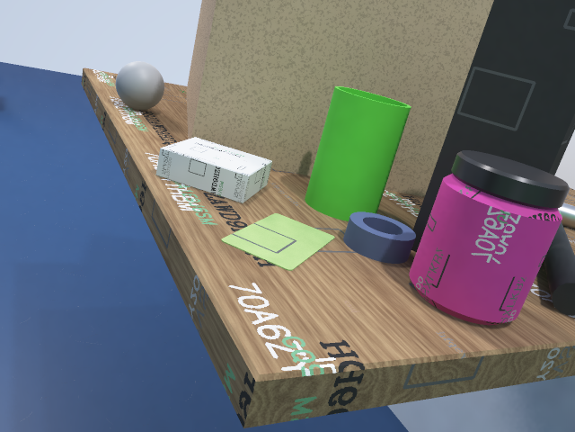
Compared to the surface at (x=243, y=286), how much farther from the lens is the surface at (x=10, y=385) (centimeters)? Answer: 78.5 cm
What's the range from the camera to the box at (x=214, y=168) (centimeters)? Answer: 41.8 cm
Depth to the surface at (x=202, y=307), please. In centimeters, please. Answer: 28.5 cm
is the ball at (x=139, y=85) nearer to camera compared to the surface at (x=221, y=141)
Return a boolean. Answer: false
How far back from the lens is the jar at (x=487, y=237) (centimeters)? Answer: 29.7 cm
